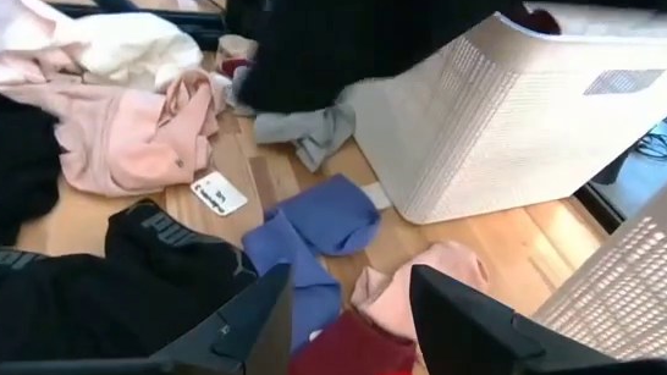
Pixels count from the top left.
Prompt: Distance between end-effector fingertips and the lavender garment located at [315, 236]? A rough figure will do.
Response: approximately 27 cm

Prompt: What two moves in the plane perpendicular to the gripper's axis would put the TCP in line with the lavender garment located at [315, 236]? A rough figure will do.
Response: left by 2 cm, down by 10 cm

